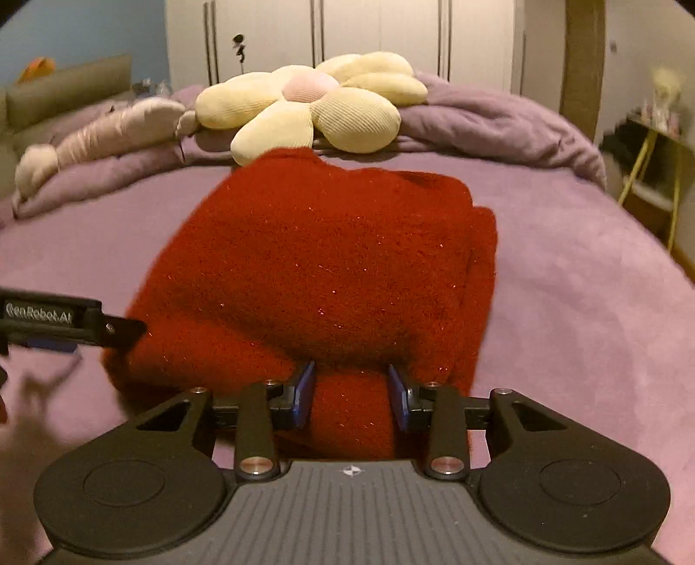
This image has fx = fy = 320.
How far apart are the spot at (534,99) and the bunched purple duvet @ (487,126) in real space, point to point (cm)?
Roughly 335.5 cm

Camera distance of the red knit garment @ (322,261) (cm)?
Roughly 17.4 cm

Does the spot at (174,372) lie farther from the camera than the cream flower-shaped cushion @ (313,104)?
No

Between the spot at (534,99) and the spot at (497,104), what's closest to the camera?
The spot at (497,104)

